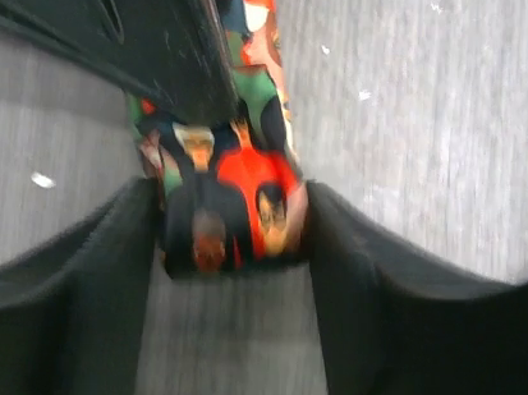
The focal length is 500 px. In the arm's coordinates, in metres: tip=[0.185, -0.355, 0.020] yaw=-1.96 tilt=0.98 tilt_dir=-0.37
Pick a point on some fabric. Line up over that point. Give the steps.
Fabric: pixel (233, 200)
Where the gripper would land: (230, 193)
Error right in the picture: about 0.002 m
Error up in the picture: about -0.001 m
Picture right, in the arm's axes = (cos(yaw), sin(yaw)) = (cos(-1.96), sin(-1.96)) = (-0.379, -0.925)
Picture up, in the arm's axes = (-sin(yaw), cos(yaw)) = (0.925, -0.379)
Move = error right * picture right + error up * picture up = 0.002 * (-0.379, -0.925) + (-0.001) * (0.925, -0.379) = (-0.002, -0.001) m
New position = tip + move = (0.185, -0.355) + (-0.002, -0.001) = (0.183, -0.356) m
Length of the move = sqrt((-0.002)^2 + (-0.001)^2) = 0.002 m
Lined up to begin with (within 0.02 m)? 0.002 < 0.02, so yes
